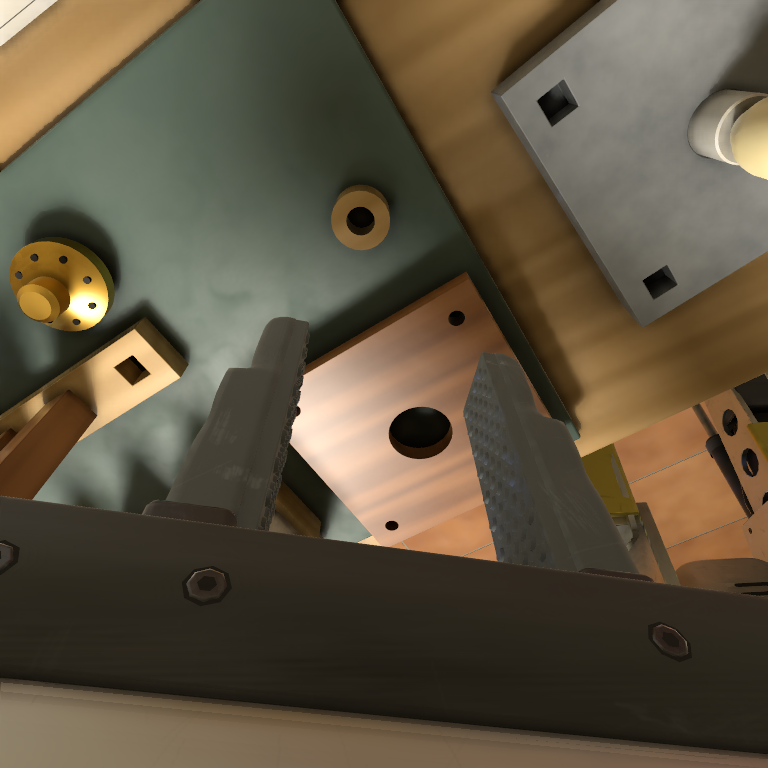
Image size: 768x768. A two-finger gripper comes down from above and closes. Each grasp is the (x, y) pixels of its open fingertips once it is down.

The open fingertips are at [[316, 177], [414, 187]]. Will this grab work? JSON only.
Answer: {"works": false, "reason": "slips"}

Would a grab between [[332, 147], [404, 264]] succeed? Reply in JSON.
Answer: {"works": true}

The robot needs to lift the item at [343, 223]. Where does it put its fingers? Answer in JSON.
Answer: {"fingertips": [[314, 208], [409, 221]]}

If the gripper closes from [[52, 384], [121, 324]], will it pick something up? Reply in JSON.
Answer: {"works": false, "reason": "misses"}

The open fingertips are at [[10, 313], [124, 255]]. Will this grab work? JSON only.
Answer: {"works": true}

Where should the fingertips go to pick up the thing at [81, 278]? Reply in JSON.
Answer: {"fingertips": [[16, 321], [117, 243]]}

